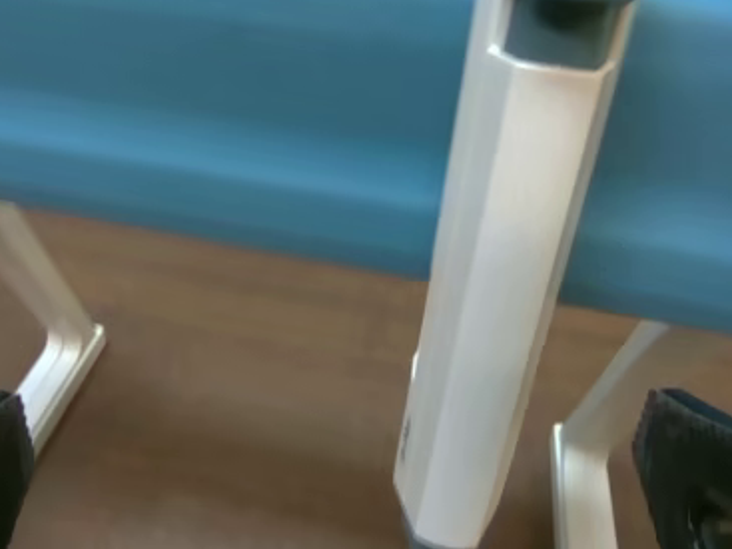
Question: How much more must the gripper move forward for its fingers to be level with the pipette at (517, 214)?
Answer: 2.8 cm

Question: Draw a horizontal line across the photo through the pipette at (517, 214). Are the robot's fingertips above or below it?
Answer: below

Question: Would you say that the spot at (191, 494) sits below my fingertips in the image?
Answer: yes

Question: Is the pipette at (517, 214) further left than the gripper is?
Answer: no

